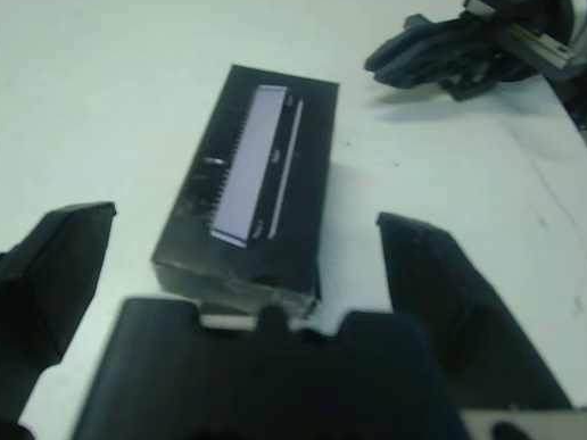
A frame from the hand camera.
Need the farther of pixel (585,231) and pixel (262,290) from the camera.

pixel (585,231)

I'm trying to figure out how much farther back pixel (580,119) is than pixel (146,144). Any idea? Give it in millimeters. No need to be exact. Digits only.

757

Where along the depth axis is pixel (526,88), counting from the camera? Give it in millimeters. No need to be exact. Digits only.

300

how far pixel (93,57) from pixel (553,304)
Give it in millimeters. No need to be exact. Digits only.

324

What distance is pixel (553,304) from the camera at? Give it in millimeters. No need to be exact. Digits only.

185

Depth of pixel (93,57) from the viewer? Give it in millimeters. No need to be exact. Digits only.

236

